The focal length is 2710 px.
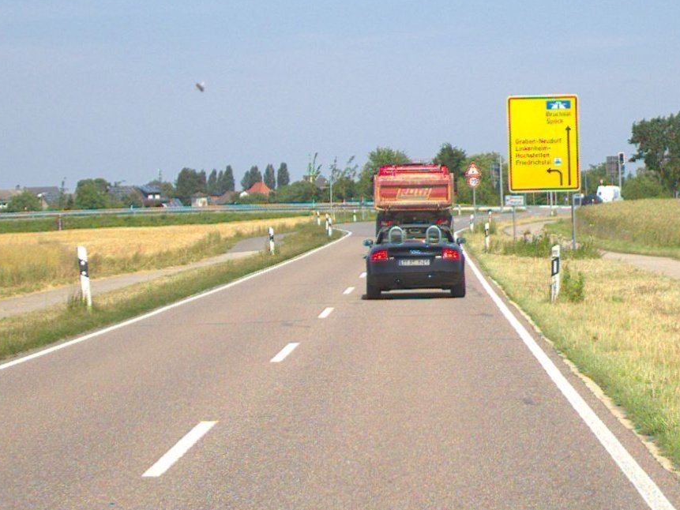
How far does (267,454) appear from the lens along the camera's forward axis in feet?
55.5

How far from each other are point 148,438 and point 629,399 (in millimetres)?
4856

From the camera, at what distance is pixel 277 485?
14975 millimetres

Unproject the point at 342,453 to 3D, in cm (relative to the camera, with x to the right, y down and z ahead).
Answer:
(1, 123, 1690)

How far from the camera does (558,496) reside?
14.4m

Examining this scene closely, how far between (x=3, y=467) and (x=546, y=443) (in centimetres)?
354

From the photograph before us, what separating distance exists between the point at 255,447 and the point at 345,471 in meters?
1.86

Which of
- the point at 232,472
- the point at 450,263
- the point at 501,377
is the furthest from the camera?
the point at 450,263

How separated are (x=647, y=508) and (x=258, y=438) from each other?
467 cm

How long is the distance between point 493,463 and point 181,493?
7.85 feet

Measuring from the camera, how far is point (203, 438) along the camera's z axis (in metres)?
18.2

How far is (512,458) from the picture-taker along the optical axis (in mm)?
16497

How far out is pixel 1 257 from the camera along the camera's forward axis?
71230 mm

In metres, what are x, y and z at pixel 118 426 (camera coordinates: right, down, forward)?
(-1.57, 1.21, 19.25)

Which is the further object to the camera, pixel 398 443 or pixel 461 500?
pixel 398 443

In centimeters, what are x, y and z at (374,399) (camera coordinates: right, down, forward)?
(28, 115, 2174)

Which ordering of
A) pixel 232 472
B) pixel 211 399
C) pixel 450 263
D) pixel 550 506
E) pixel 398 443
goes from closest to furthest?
pixel 550 506, pixel 232 472, pixel 398 443, pixel 211 399, pixel 450 263

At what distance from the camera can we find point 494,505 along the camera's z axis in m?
13.9

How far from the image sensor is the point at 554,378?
962 inches

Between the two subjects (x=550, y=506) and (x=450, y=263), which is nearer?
(x=550, y=506)

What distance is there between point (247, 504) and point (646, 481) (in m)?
2.49

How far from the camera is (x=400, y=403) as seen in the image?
2133 centimetres
